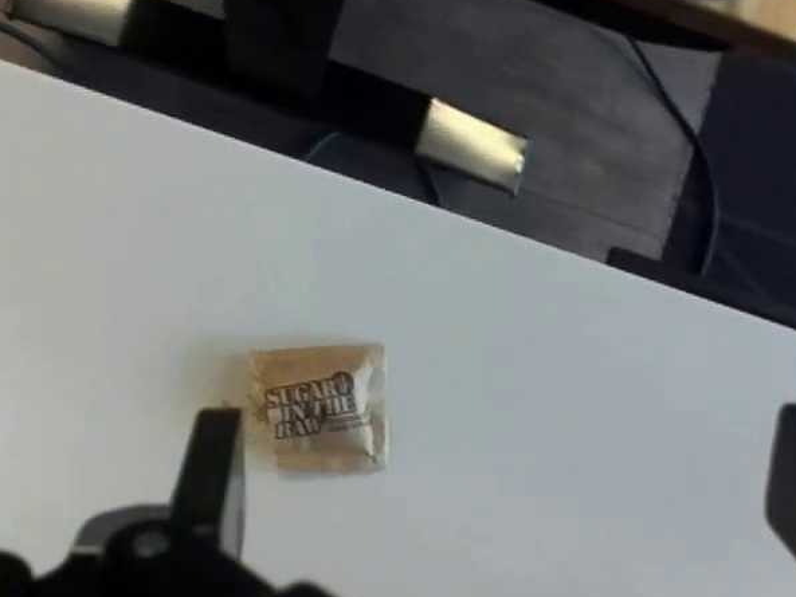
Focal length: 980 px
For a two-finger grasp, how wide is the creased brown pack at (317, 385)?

52 mm

